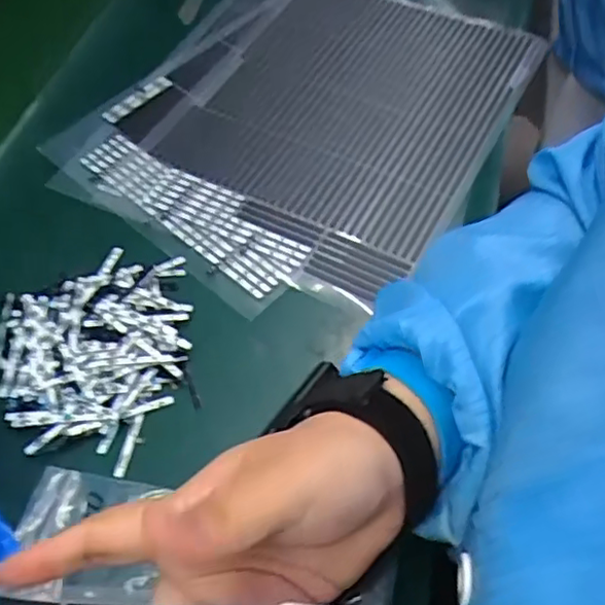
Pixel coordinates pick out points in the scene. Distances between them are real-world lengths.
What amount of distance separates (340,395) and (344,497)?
52 mm

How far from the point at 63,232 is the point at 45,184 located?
2.22 inches

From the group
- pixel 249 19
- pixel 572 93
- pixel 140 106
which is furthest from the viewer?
pixel 572 93

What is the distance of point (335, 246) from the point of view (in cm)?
44.1

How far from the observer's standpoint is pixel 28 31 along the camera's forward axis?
0.830m

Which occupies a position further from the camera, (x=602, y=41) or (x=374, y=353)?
(x=602, y=41)

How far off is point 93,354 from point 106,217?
0.113 meters

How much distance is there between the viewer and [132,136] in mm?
513

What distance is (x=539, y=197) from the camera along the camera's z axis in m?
0.384

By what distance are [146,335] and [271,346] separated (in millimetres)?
74

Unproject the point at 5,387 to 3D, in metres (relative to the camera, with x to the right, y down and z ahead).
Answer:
(-0.169, 0.048, 0.382)

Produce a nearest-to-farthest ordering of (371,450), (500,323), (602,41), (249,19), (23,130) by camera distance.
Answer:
(371,450) < (500,323) < (23,130) < (249,19) < (602,41)

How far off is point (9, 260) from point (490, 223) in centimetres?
30.0

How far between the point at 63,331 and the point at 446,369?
232mm

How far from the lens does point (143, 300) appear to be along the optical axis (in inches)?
16.26

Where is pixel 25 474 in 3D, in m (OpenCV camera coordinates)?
(-0.150, 0.093, 0.362)

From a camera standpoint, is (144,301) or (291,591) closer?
(291,591)

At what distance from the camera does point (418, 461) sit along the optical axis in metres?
0.284

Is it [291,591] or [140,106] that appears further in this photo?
[140,106]

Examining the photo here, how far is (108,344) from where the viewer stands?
391mm

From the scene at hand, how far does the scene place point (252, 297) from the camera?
1.384 ft

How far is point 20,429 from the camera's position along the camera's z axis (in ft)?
1.223

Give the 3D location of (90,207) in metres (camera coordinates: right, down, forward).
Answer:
(-0.148, -0.066, 0.467)
